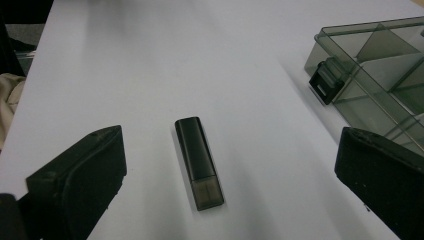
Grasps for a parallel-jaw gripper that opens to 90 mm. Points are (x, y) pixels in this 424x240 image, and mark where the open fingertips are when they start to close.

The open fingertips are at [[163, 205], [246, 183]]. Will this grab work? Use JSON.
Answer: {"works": true}

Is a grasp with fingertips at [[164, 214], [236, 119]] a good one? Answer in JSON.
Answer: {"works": false, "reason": "slips"}

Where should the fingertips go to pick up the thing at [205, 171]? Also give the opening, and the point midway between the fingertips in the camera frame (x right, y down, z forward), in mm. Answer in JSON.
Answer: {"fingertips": [[166, 167], [226, 154]], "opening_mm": 40, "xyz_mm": [-9, 27, 143]}

